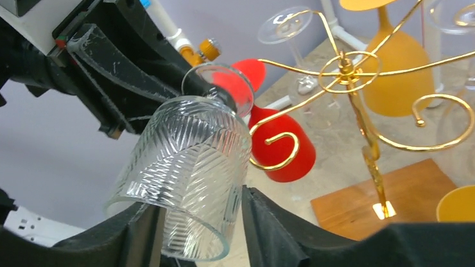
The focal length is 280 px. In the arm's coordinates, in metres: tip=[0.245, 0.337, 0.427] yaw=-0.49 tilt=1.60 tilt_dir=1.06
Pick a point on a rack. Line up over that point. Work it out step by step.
Rack: pixel (348, 74)
Spot straight below the gripper: (204, 181)
Gap right in the picture ≈ 0.109 m
Gap up in the picture ≈ 0.143 m
Picture right, in the arm's axes = (cos(yaw), sin(yaw)) = (cos(-0.49), sin(-0.49)) = (0.882, -0.471)
Picture up, in the arm's axes = (-sin(yaw), cos(yaw)) = (0.471, 0.882)
Move = gap right × picture right + gap up × picture up = 0.109 × (0.882, -0.471) + 0.143 × (0.471, 0.882) = (0.163, 0.075) m
Target = tip + move = (0.245, 0.337) + (0.163, 0.075) = (0.408, 0.412) m
Distance to move = √(0.163² + 0.075²) = 0.179 m
Lined up before the move (within 0.02 m)? 0.179 ≥ 0.02, so no
